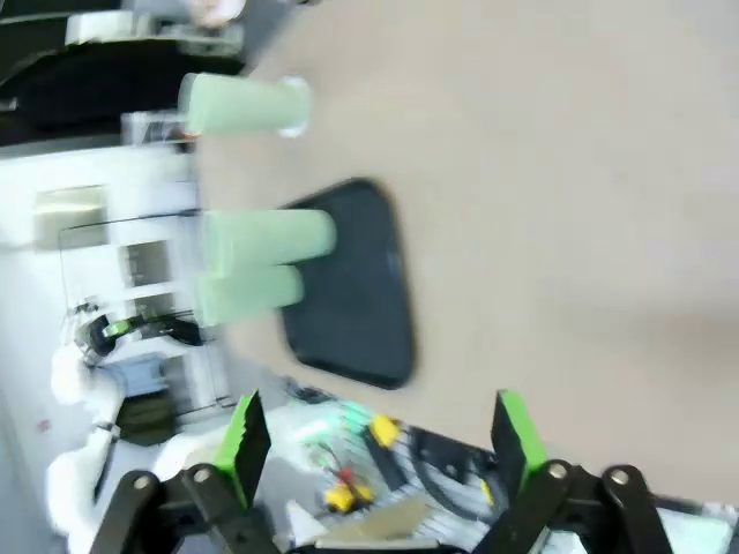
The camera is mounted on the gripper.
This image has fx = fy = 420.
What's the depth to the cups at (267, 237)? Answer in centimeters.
Maybe 50.3 cm.
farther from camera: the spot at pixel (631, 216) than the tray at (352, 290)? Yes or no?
no
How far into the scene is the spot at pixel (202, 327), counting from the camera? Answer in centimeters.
Approximately 409.0 cm.
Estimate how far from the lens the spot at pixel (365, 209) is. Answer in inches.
Somewhere near 19.9 in.
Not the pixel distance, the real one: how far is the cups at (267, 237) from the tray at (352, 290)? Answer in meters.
roughly 0.135 m
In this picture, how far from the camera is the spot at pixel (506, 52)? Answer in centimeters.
Approximately 31.6 cm.
